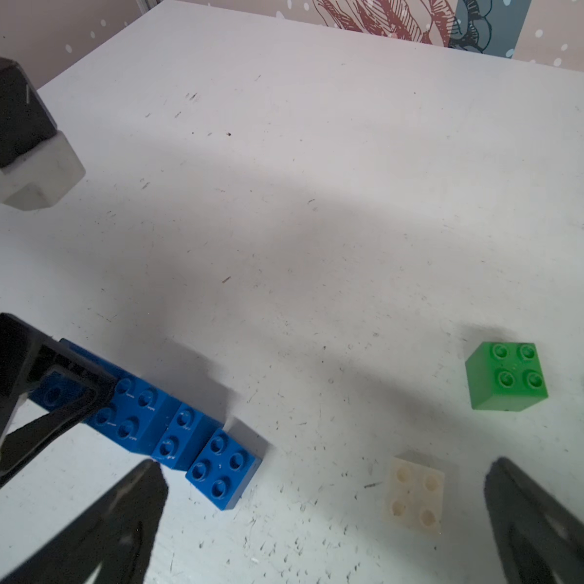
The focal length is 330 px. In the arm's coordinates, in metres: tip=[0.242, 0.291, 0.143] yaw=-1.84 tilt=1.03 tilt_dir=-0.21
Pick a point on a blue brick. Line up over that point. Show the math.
Blue brick: pixel (222, 471)
Going straight down, the gripper lands at: (346, 495)
Error right in the image ~ -0.073 m
Error up in the image ~ 0.010 m
Image right, in the arm's axes = (cos(yaw), sin(yaw)) = (cos(-1.84), sin(-1.84)) = (-0.266, -0.964)
Image up, in the arm's axes = (-sin(yaw), cos(yaw)) = (0.964, -0.266)
Move = error right * image right + error up * image up = -0.073 * (-0.266, -0.964) + 0.010 * (0.964, -0.266) = (0.029, 0.068) m
New position = tip + move = (0.242, 0.291) + (0.029, 0.068) = (0.271, 0.359) m
Distance to move = sqrt(0.029**2 + 0.068**2) = 0.074 m
Lined up to begin with (within 0.02 m)? 0.074 >= 0.02, so no
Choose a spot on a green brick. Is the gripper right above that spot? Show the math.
Green brick: pixel (504, 368)
Going straight down, the gripper lands at: (346, 495)
Error right in the image ~ 0.099 m
Error up in the image ~ 0.062 m
Image right, in the arm's axes = (cos(yaw), sin(yaw)) = (cos(-1.84), sin(-1.84)) = (-0.266, -0.964)
Image up, in the arm's axes = (-sin(yaw), cos(yaw)) = (0.964, -0.266)
Move = error right * image right + error up * image up = 0.099 * (-0.266, -0.964) + 0.062 * (0.964, -0.266) = (0.033, -0.112) m
New position = tip + move = (0.242, 0.291) + (0.033, -0.112) = (0.275, 0.179) m
Distance to move = sqrt(0.033**2 + (-0.112)**2) = 0.117 m
Lined up (within 0.02 m)? 0.117 >= 0.02, so no
